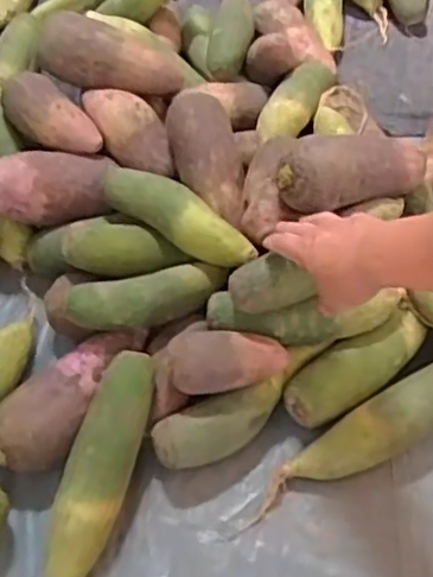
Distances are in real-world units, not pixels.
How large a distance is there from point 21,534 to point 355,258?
40.2 centimetres

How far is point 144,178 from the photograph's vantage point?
76.5 centimetres

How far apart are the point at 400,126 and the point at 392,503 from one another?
51.0cm

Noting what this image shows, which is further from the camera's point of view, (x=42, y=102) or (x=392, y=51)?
(x=392, y=51)

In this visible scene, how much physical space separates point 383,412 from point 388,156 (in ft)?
0.811

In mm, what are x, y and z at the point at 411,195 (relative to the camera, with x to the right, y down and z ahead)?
(206, -99, 756)

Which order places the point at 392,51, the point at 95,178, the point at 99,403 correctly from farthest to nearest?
the point at 392,51, the point at 95,178, the point at 99,403

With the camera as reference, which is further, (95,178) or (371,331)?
(95,178)

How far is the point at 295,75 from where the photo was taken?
0.860 meters

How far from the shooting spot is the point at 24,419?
0.671 metres

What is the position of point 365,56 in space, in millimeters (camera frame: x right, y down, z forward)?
(217, -337, 1027)

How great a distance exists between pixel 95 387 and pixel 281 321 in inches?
7.50

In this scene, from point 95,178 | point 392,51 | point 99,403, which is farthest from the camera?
point 392,51

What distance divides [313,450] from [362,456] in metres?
0.046

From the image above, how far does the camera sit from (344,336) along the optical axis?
2.363 feet

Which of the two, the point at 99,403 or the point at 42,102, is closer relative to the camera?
the point at 99,403

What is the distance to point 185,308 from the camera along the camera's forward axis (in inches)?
28.76

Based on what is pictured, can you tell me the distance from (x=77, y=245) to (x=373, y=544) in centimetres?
39.7

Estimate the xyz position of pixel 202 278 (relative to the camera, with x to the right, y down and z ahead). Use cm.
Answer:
(-1.4, -1.1, 72.6)

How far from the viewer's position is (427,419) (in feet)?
2.250

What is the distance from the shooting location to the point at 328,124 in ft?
2.765

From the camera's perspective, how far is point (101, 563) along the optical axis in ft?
2.183

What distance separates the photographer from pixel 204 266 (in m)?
0.731
